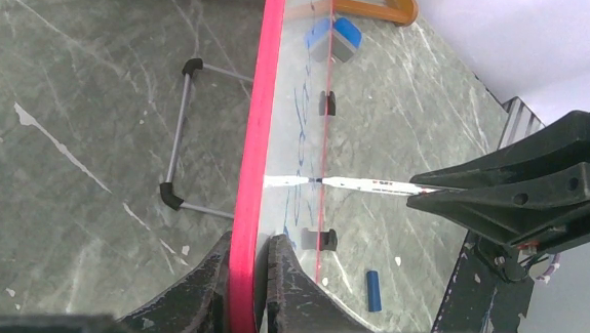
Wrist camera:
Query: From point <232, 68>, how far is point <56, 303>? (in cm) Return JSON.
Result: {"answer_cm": 28.5}
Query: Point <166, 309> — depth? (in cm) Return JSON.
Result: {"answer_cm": 8.3}
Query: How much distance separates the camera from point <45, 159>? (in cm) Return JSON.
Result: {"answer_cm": 32.8}
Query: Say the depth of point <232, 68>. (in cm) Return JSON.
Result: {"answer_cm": 47.2}
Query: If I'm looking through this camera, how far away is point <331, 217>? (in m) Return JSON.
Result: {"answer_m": 0.462}
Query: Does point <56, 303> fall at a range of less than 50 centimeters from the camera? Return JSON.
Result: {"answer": true}
